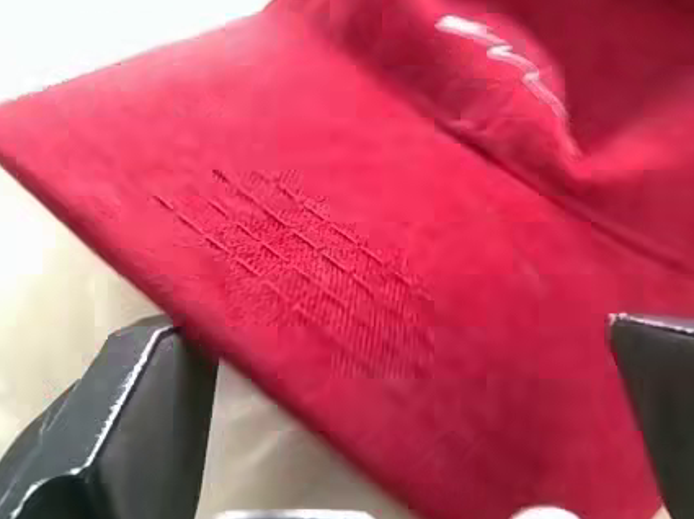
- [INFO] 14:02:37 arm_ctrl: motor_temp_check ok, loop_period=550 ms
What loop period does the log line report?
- 550 ms
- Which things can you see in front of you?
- I can see red fabric, two dark gripper fingers and a pale surface.
- Measured from the camera, is the spot at pixel (116, 366) farther than the spot at pixel (516, 351)? Return JSON.
- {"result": false}
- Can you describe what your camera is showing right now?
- A large piece of red fabric fills most of my view, with a textured patch near the middle and a pale squiggly mark toward the upper right. Dark gripper fingers show at the left and right edges, and the surface behind is pale.
- Is the spot at pixel (678, 208) or the point at (399, 234) the nearer one? Return JSON.
- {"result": "point at (399, 234)"}
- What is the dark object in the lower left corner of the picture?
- One of my gripper's fingers
